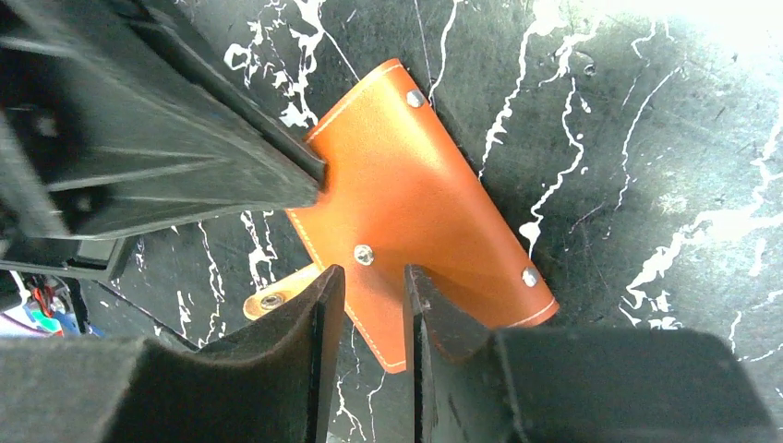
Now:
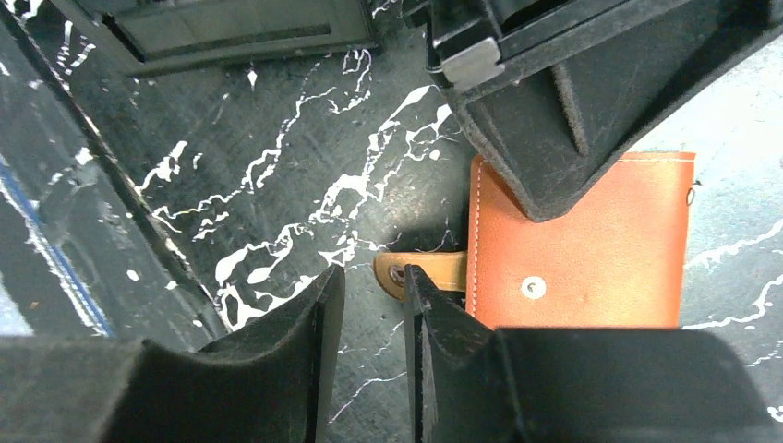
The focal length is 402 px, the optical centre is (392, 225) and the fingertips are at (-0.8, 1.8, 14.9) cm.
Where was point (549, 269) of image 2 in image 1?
[364, 234]
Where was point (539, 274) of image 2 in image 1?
[360, 242]
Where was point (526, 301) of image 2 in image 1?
[364, 268]
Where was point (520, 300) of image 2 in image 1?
[360, 269]
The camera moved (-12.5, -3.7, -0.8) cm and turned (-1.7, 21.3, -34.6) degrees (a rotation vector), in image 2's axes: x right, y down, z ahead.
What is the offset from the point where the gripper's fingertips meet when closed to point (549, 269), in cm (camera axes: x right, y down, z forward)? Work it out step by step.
Same point in image 1: (364, 234)
Lens distortion: small
Without the rotation = (364, 234) rotated by (1.7, -21.3, 34.6) degrees = (216, 156)
Disparity in x = 216 - 549 = -333 px
Pixels from centre = 216 - 392 = -176 px
Depth = (focal length * move right - pixels from centre * move ahead) / disparity = (402 * (-12.5) - (-176) * (-0.8)) / (-333) = (-5025 - 140.8) / (-333) = -5165.8 / (-333) = 15.5 cm
Right of the camera = (x - centre x) * depth / focal length = (549 - 392) * 15.5 / 402 = 6.1 cm
Down from the camera = (y - centre y) * depth / focal length = (269 - 225) * 15.5 / 402 = 1.7 cm
Offset = (right, down, depth) - fingertips = (6.1, 1.7, 15.5) - (-0.8, 1.8, 14.9) = (6.9, -0.1, 0.6) cm
Would the fingertips close on that exact spot? no
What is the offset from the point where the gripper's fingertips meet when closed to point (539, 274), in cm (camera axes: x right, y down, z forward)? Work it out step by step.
Same point in image 1: (360, 242)
Lens distortion: small
Without the rotation = (360, 242) rotated by (1.7, -21.3, 34.6) degrees = (206, 161)
Disparity in x = 206 - 539 = -333 px
Pixels from centre = 206 - 392 = -186 px
Depth = (focal length * move right - pixels from centre * move ahead) / disparity = (402 * (-12.5) - (-186) * (-0.8)) / (-333) = (-5025 - 148.8) / (-333) = -5173.8 / (-333) = 15.5 cm
Right of the camera = (x - centre x) * depth / focal length = (539 - 392) * 15.5 / 402 = 5.7 cm
Down from the camera = (y - centre y) * depth / focal length = (274 - 225) * 15.5 / 402 = 1.9 cm
Offset = (right, down, depth) - fingertips = (5.7, 1.9, 15.5) - (-0.8, 1.8, 14.9) = (6.5, 0.1, 0.6) cm
Would the fingertips close on that exact spot? no
